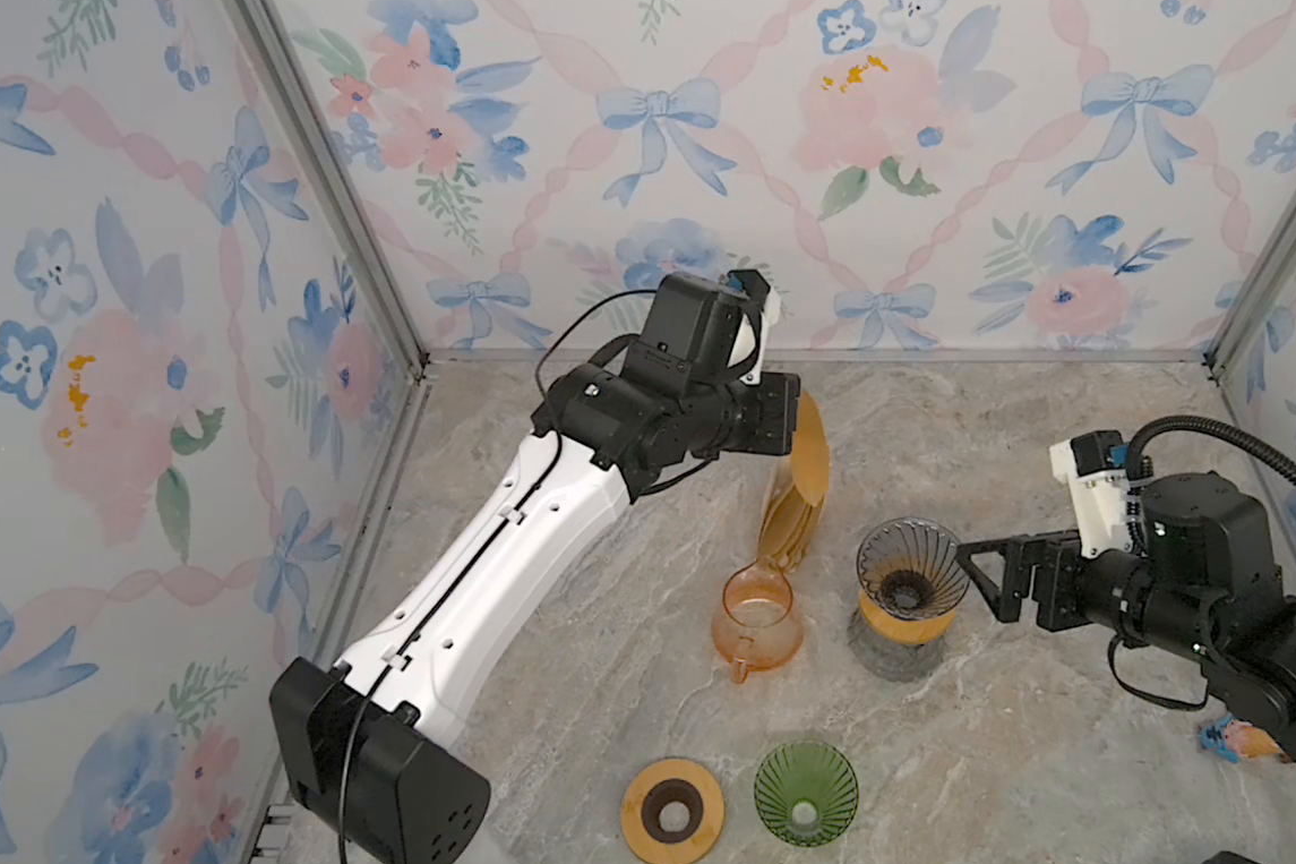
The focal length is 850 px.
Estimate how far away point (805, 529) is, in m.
0.99
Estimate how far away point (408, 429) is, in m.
1.19
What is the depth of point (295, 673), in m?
0.44
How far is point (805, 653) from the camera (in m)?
0.94
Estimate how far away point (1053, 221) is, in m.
1.12
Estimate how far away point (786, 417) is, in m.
0.67
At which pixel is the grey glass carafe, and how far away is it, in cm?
(892, 660), 89.9 cm
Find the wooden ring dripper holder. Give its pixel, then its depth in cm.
(930, 627), 85.7 cm
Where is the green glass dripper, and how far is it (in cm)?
(807, 794), 85.7 cm
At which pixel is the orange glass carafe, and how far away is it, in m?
(758, 621), 0.978 m
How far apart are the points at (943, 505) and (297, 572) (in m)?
0.78
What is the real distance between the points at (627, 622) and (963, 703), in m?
0.39
